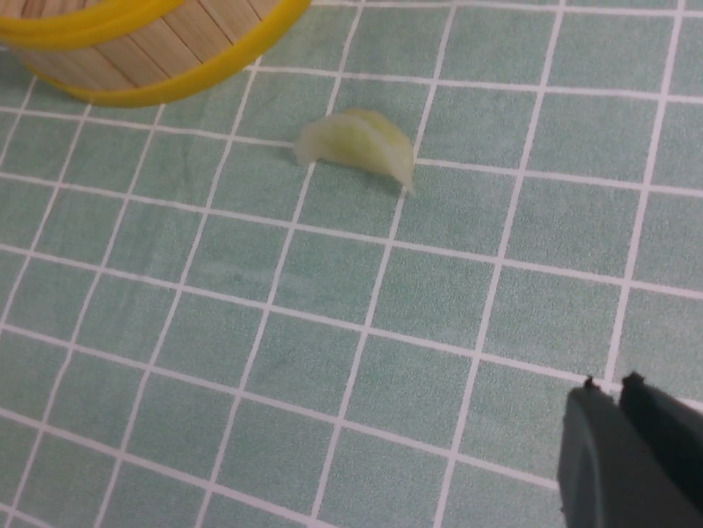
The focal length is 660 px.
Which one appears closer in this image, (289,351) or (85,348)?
(289,351)

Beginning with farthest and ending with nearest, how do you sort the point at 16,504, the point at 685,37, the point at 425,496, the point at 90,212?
the point at 90,212 > the point at 16,504 > the point at 685,37 > the point at 425,496

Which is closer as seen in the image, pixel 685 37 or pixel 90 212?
pixel 685 37

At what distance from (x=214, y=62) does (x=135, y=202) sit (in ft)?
0.27

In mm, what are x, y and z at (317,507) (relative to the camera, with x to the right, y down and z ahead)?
(-14, 98, 267)

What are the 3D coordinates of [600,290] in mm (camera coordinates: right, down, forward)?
(97, 10, 260)

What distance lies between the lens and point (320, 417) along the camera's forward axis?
0.28 metres

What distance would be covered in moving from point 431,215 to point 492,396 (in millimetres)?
83

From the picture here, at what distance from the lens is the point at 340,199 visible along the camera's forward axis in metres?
0.31

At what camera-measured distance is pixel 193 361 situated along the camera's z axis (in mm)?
306

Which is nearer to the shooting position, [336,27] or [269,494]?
[269,494]

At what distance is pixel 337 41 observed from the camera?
34.0cm

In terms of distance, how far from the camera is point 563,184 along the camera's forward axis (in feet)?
0.91

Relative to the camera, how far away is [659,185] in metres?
0.27

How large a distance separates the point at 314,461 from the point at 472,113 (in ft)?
0.55

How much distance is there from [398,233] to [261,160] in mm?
84

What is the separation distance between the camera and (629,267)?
0.26m

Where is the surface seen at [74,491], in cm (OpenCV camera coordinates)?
(-12.7, 10.4, 30.4)

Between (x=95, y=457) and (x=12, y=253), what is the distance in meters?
0.13

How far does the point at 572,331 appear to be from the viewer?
0.848 ft

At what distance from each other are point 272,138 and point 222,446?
5.91 inches

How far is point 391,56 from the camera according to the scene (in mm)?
326

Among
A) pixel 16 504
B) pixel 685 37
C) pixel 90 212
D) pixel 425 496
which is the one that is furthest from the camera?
pixel 90 212
